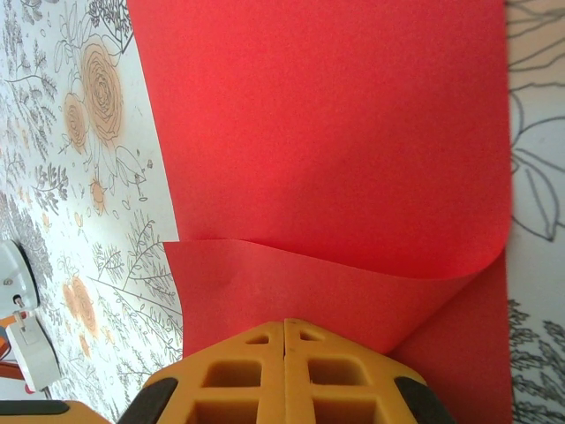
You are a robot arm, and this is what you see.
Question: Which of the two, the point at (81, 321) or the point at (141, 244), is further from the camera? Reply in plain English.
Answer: That would be the point at (81, 321).

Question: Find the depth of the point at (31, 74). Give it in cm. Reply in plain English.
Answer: Roughly 20.7 cm.

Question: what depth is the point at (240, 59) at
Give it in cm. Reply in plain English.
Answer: Roughly 8.0 cm from the viewpoint.

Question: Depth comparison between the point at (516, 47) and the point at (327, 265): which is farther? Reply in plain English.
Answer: The point at (327, 265) is deeper.

